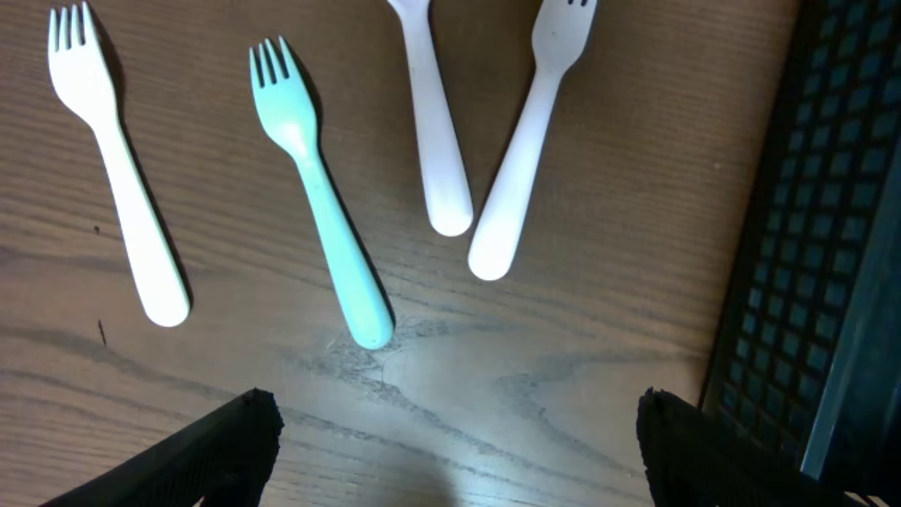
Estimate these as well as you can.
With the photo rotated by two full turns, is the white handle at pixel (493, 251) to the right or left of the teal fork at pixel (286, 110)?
Right.

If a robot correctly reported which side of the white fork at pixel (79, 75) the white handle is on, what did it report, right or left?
Right.

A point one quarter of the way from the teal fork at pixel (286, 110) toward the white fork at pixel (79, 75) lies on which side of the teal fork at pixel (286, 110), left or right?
Left.

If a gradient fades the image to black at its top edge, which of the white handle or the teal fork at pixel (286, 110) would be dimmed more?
The teal fork.

